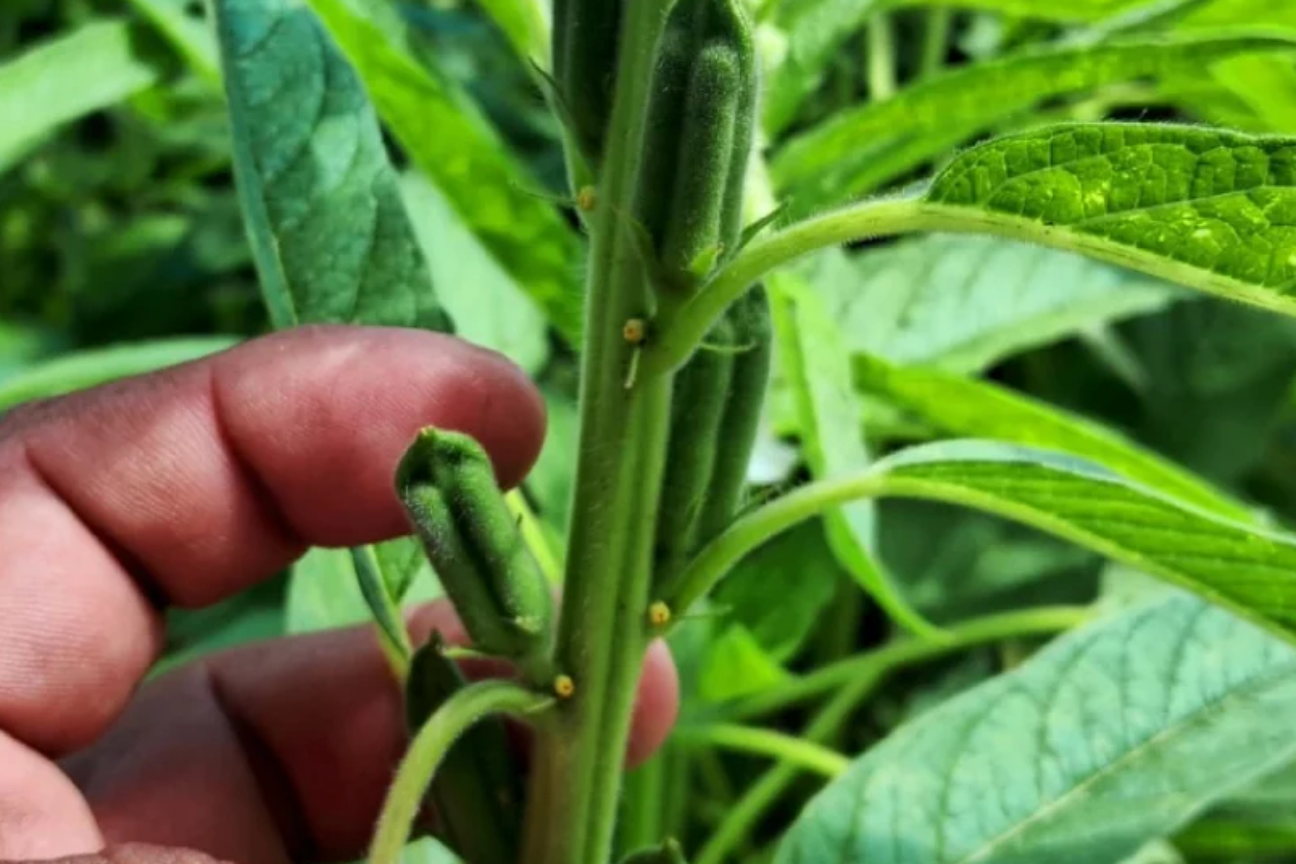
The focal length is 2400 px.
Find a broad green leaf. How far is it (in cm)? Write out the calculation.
Pixel: (976, 107)
Edge pixels: (772, 173), (1288, 44)
Apparent size = √((1288 − 772)² + (173 − 44)²) = 532 px
Physical size ≈ 6.5 cm
Depth = focal length × physical size / apparent size = 2400 × 6.5 / 532 = 29.3 cm
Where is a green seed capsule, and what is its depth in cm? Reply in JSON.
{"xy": [698, 129], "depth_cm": 20.6}
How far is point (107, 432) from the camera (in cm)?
28.5
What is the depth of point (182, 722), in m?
0.318
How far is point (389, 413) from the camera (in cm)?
27.6
